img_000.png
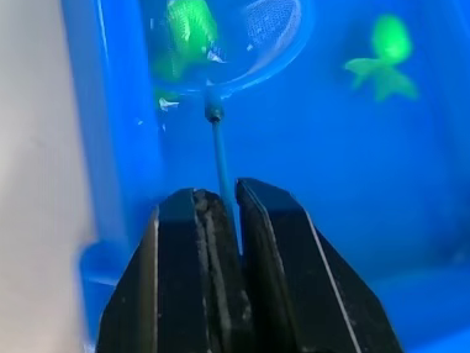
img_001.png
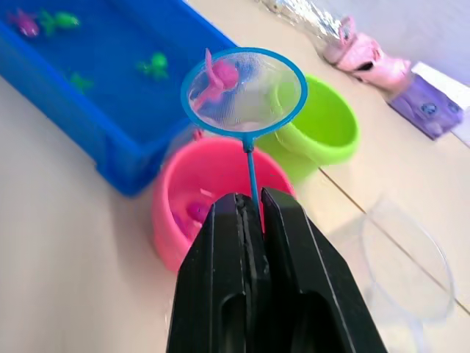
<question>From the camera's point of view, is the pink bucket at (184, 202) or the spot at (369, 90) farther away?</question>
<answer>The spot at (369, 90)</answer>
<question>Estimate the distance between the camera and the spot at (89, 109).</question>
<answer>About 21.1cm</answer>
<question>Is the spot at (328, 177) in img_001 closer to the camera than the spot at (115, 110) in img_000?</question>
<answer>No</answer>
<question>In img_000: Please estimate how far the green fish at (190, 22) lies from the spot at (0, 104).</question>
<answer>About 6.5cm</answer>
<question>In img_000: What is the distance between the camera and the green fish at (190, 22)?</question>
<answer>About 15.0cm</answer>
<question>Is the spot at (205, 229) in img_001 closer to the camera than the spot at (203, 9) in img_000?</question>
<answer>Yes</answer>
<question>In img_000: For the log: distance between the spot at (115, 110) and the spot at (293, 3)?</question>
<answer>About 10.7cm</answer>
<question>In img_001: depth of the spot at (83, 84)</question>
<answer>About 28.2cm</answer>
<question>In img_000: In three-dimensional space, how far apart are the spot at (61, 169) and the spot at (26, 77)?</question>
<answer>About 3.2cm</answer>
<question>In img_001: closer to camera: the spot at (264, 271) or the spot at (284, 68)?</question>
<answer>The spot at (264, 271)</answer>
